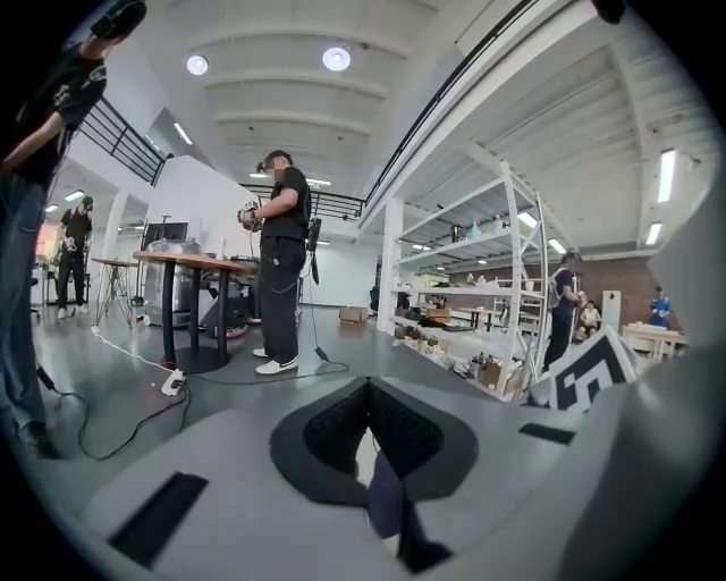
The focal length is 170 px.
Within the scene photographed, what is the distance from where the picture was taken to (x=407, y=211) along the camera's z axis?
331.4 centimetres

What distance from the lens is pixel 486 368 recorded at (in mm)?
1278

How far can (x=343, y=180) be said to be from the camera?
673.3 centimetres

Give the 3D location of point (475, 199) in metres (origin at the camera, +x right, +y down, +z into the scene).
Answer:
(0.987, -0.830, 1.264)

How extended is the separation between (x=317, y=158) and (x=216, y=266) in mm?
6802

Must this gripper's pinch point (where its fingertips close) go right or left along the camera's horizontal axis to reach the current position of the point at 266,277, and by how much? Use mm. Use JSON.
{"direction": "left", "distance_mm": 700}

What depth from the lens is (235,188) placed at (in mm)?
2754

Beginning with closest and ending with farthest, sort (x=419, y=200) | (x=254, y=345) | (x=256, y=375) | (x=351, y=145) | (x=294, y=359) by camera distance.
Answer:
(x=256, y=375)
(x=294, y=359)
(x=254, y=345)
(x=419, y=200)
(x=351, y=145)

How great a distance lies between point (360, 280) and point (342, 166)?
4.662m

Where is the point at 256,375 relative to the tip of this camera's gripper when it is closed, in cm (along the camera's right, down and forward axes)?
(-75.8, 52.4, 89.4)

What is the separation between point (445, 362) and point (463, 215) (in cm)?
163.5

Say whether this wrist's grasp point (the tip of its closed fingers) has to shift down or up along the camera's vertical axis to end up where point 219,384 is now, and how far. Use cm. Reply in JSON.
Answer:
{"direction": "down", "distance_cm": 51.0}

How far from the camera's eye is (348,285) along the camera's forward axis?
19.610 ft

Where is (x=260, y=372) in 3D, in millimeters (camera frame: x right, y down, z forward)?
(-730, 564, 1021)

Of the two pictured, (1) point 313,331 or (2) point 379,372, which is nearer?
(2) point 379,372

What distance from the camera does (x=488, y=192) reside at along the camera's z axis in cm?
112.2

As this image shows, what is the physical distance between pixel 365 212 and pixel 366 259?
2.160 meters

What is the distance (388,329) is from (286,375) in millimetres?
1904

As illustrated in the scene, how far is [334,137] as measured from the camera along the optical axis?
4.499 metres

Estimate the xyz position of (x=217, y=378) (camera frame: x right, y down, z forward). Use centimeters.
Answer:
(-95.3, 55.8, 82.8)

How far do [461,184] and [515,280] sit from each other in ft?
7.859

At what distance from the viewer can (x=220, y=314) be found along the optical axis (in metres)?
1.060

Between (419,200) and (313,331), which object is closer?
(313,331)

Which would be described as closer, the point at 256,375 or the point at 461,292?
the point at 256,375

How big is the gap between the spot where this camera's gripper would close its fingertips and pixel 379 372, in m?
1.344

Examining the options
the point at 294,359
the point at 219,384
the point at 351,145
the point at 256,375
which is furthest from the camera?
the point at 351,145

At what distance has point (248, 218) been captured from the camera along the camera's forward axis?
3.226 feet
